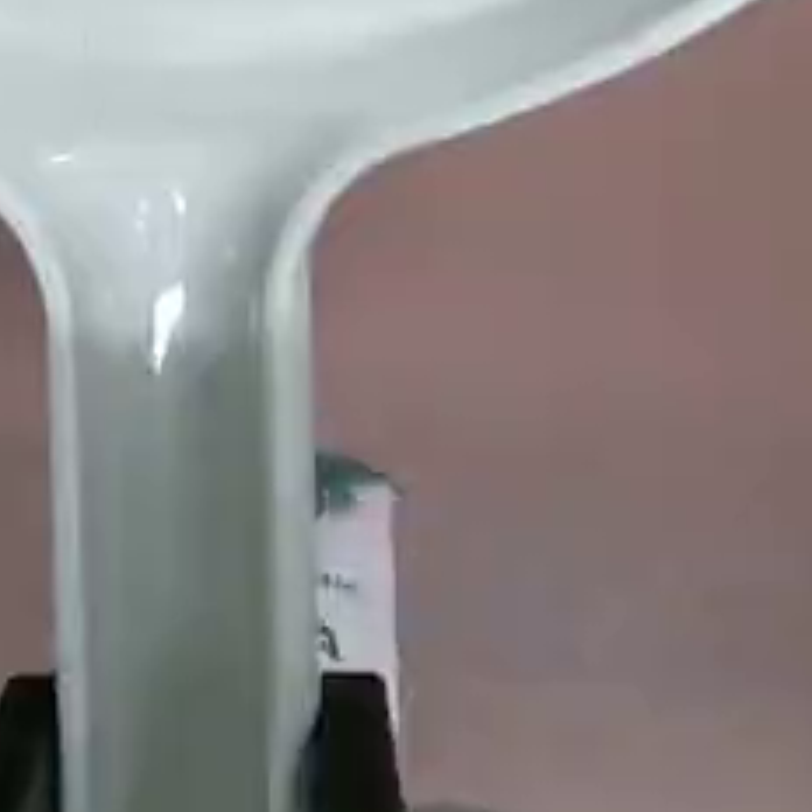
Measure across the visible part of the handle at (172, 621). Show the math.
True span ≈ 2.7 cm
Edges: (57, 623), (308, 620)
Apparent span = √((308 − 57)² + (623 − 620)²) = 251 px
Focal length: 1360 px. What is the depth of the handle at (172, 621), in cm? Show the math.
Depth = focal length × true span / apparent span = 1360 × 2.7 / 251 = 14.6 cm
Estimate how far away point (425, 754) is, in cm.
52.9
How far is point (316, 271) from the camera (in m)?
0.45
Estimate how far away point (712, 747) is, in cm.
52.7
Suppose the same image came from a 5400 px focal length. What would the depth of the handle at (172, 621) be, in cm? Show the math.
Depth = focal length × true span / apparent span = 5400 × 2.7 / 251 = 58.1 cm
